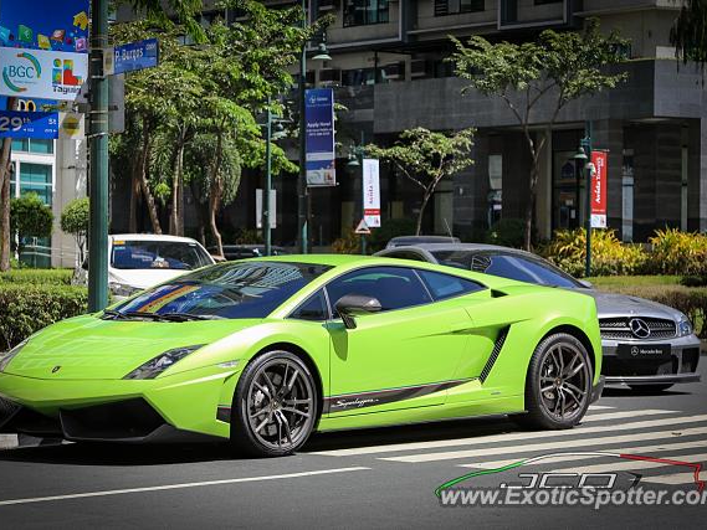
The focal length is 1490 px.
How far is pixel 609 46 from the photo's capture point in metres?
51.8

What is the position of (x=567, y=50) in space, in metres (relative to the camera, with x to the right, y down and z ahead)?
(7.49, -7.54, 52.15)

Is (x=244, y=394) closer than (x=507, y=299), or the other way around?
(x=244, y=394)

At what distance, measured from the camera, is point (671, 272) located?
4567 cm

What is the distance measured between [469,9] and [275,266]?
53202 millimetres

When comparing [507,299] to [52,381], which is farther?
[507,299]

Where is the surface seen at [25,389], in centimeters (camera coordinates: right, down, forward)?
(-220, 83, 994)

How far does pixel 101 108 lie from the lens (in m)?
14.5

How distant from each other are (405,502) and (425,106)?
54192 mm

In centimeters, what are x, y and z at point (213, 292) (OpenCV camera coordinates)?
(-103, 20, 1090)

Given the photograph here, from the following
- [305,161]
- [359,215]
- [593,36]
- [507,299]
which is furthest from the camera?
[359,215]

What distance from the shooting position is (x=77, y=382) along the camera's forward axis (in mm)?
9736

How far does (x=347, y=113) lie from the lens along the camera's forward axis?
216 ft

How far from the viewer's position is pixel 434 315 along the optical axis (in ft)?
36.7

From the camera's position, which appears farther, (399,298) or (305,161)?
(305,161)

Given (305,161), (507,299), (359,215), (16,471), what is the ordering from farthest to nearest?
(359,215), (305,161), (507,299), (16,471)

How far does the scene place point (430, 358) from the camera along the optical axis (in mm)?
11091

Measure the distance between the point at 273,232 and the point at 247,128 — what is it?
24906mm

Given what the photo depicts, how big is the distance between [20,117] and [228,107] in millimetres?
23630

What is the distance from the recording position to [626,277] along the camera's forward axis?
131ft

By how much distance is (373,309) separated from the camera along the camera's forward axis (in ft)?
35.0

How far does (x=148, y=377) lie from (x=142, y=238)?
14.2m

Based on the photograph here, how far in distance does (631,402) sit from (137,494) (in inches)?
278
